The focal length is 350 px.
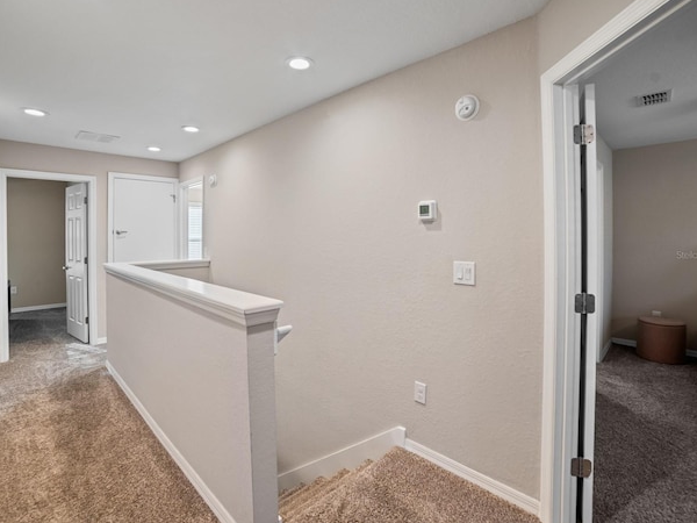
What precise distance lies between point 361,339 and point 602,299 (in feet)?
10.6

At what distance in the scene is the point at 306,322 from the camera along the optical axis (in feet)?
9.89

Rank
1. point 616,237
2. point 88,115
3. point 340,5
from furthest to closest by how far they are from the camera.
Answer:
point 616,237
point 88,115
point 340,5

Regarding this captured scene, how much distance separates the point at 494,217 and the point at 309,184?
1.61 metres

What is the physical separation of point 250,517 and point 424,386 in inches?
45.1

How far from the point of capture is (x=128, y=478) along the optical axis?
187 cm

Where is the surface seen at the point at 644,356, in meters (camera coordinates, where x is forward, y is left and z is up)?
(3.93, -3.25, -1.04)

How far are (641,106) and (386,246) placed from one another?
8.10ft

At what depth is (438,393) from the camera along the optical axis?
2063 mm

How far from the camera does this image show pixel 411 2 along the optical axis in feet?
5.27

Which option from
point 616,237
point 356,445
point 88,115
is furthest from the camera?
point 616,237

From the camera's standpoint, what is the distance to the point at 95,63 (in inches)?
85.4

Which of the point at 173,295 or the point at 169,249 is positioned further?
the point at 169,249

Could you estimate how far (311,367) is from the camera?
3007mm

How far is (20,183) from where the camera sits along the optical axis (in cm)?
609

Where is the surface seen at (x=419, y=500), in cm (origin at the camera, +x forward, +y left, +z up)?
(178, -35, -118)

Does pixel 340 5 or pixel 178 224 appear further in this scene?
pixel 178 224

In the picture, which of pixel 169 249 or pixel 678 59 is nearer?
pixel 678 59

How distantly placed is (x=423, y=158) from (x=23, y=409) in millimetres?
3390

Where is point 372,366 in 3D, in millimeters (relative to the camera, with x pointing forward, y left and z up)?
(2468, -164, -725)

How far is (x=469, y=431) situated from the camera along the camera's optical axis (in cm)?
193

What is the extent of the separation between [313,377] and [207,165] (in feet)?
9.79

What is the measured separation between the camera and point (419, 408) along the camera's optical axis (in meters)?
2.16
